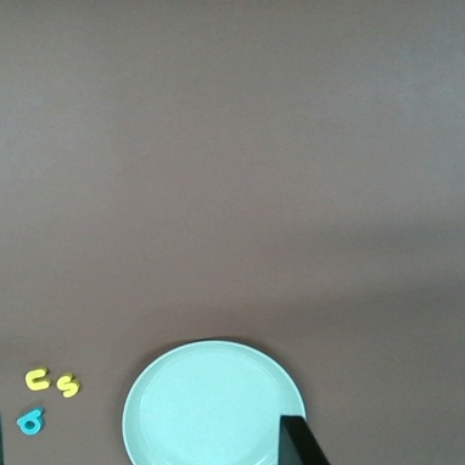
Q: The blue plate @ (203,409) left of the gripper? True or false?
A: false
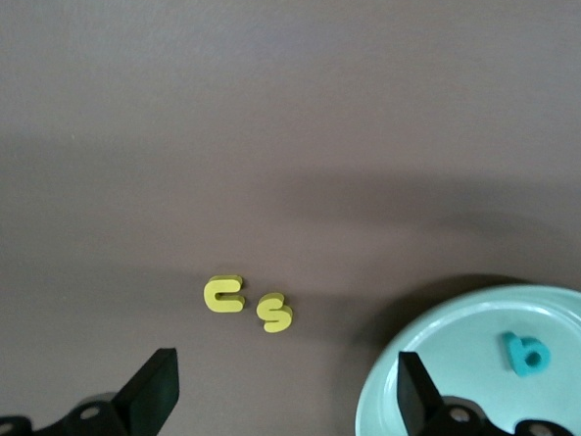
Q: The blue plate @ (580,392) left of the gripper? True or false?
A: false
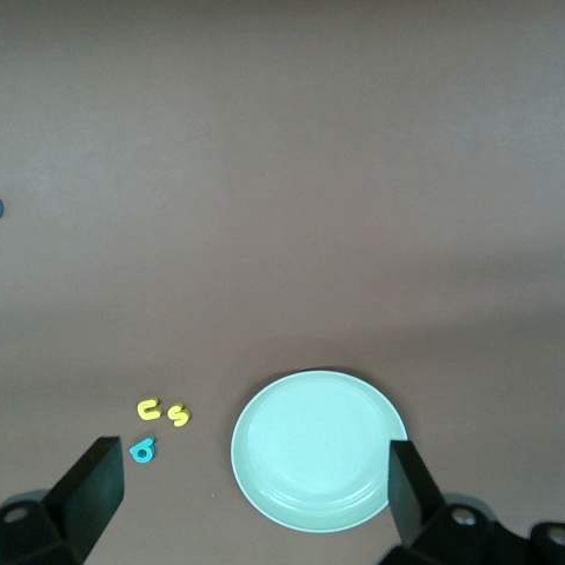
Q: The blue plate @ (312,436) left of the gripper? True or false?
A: false
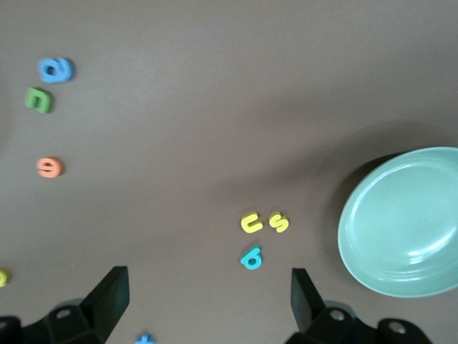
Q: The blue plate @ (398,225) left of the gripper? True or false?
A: false
